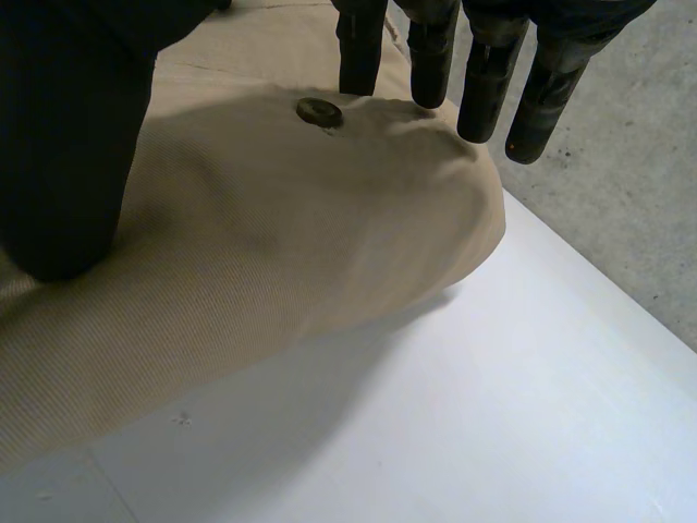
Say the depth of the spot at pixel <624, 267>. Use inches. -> Depth: 20.0 in.
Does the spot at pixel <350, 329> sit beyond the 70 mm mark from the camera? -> yes
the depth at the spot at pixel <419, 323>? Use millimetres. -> 206 mm.
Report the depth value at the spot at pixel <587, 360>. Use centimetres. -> 28.9 cm.
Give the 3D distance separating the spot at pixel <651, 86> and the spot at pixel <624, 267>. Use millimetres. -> I'd say 202 mm.
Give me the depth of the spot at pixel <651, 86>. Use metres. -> 0.455 m, roughly.
